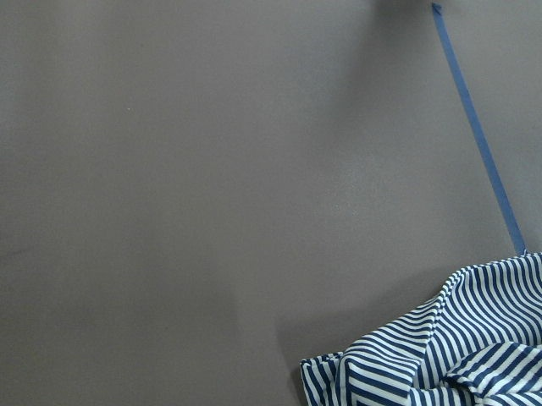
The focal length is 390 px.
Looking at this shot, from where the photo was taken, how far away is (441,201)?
0.306 m

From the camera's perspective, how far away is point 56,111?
0.283 m

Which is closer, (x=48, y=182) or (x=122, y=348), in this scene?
(x=122, y=348)

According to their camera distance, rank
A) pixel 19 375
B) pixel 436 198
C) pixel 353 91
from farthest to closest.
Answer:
pixel 353 91 > pixel 436 198 > pixel 19 375

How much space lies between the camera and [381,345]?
24.2cm

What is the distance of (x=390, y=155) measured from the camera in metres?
0.314

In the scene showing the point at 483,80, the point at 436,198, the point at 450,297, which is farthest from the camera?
the point at 483,80

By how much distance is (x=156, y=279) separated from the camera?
25.0cm

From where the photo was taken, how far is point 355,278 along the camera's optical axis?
0.890ft

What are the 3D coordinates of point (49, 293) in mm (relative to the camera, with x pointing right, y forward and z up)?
(-134, 237, -54)

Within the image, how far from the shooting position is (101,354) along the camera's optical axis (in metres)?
0.229

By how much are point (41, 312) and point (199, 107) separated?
176 mm

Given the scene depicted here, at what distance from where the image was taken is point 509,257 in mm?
298

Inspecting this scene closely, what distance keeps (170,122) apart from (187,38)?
0.083 meters

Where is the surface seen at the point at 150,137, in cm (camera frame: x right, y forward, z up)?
(-8.8, 28.7, 5.0)

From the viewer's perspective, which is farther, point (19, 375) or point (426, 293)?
point (426, 293)

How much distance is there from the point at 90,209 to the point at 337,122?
19.6 cm

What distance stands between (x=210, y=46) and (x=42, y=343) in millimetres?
249

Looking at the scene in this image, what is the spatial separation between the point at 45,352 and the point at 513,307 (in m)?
0.305

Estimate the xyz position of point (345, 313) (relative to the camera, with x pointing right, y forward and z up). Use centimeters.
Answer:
(4.9, 26.1, -7.2)

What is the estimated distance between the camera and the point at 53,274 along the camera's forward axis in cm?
24.1

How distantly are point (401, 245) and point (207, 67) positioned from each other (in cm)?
20.7

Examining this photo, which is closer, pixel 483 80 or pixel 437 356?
pixel 437 356
